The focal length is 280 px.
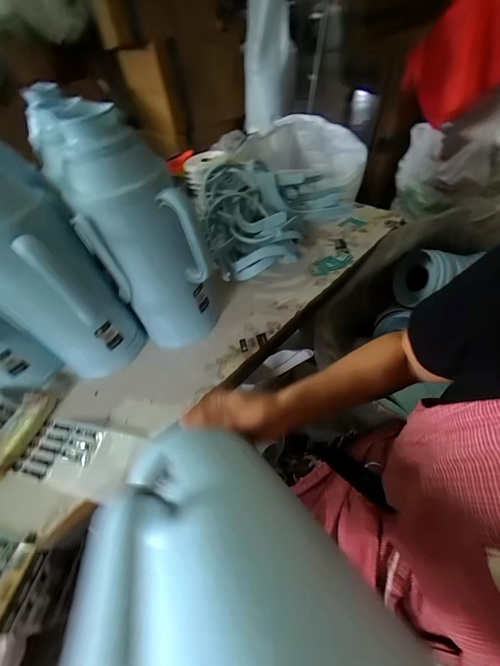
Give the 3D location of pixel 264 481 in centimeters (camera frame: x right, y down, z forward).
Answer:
(1.4, 14.1, 26.8)

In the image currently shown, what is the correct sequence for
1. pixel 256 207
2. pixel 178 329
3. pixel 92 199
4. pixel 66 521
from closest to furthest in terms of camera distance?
1. pixel 92 199
2. pixel 66 521
3. pixel 178 329
4. pixel 256 207

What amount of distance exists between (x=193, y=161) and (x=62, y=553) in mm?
1050

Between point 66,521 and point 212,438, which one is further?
point 66,521

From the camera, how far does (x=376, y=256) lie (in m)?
0.69

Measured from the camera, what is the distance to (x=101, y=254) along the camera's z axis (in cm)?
41.6

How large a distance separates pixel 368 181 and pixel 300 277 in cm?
111.9

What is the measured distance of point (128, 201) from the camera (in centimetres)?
36.9

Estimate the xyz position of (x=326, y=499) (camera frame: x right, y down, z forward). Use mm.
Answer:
(110, 239, 405)

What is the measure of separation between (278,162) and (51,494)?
1.15 metres

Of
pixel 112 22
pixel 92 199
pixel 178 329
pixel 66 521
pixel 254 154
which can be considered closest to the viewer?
pixel 92 199

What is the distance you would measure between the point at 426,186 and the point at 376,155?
27.9 centimetres

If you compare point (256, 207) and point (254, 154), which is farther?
point (254, 154)

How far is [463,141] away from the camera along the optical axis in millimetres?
1245

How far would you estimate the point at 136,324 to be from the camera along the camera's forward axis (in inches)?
21.94

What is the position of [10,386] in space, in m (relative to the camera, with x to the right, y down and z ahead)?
(-0.444, 0.099, 0.524)

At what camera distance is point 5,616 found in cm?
36.1

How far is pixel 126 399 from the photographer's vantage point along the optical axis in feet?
1.63

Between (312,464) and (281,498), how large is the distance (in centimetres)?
26.2

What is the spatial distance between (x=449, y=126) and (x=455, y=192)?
27.5 cm

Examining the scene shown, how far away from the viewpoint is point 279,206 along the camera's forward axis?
0.66 metres

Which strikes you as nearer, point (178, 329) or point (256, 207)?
point (178, 329)

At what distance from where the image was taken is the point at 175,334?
0.56m
